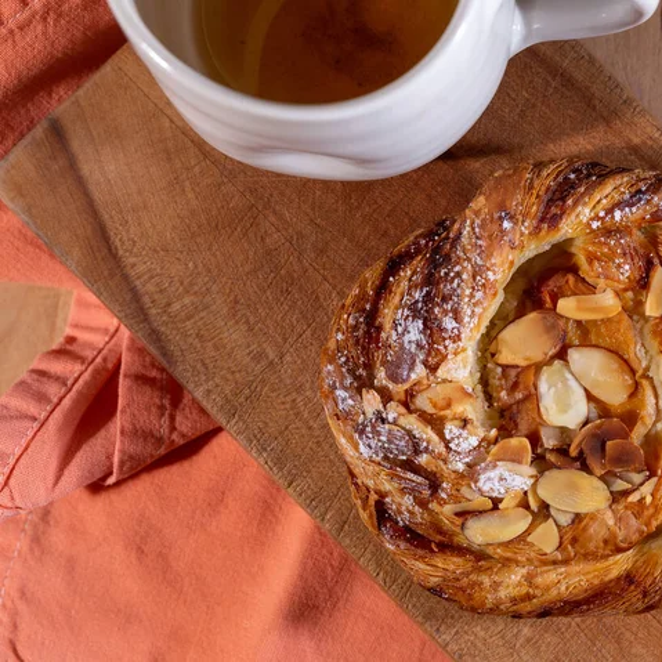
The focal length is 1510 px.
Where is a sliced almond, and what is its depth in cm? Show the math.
Location: (528, 339)
Edges: (492, 357), (563, 324)
Span in the image = sqrt((563 - 492)^2 + (357 - 324)^2) = 78 px
Physical span: about 1.8 cm
Distance = focal length * physical span / span in the image = 1510 * 1.8 / 78 = 34.8 cm
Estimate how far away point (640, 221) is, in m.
0.36
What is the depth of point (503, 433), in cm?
36.2
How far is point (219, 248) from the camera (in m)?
0.40
